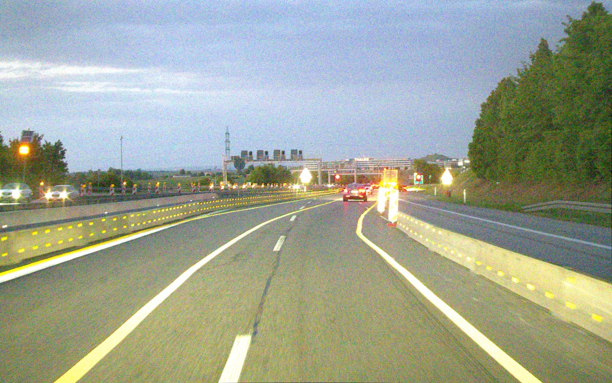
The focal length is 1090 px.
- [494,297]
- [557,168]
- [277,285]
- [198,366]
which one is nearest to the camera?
[198,366]

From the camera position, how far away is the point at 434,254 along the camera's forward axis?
22.5 m

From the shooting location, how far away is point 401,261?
68.0 ft

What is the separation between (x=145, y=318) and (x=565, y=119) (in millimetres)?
60891

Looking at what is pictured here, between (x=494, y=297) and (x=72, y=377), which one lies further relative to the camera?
(x=494, y=297)

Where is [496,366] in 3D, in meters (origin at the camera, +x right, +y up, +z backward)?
(1.60, -1.48, -9.12)

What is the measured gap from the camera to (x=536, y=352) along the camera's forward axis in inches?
386

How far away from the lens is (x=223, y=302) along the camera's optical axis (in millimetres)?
13442

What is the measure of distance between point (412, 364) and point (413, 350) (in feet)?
2.24

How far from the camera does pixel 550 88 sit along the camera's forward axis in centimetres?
7959

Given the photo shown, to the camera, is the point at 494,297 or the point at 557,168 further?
the point at 557,168

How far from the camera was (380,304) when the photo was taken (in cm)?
1342

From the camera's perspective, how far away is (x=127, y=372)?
860 centimetres

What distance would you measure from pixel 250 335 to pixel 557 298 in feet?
11.8

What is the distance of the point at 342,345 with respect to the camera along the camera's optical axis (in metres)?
10.1

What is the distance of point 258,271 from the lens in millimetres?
18136

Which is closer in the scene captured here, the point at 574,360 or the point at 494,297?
the point at 574,360

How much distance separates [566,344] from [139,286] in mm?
6944

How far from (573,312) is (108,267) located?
363 inches

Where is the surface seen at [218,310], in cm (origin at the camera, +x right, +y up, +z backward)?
(-100, -141, -1274)

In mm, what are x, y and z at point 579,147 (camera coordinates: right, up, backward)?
(16197, 2335, -64114)

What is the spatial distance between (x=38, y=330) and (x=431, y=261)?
11.1 metres

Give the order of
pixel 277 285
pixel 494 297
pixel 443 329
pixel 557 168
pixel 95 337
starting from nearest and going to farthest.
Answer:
pixel 95 337 < pixel 443 329 < pixel 494 297 < pixel 277 285 < pixel 557 168
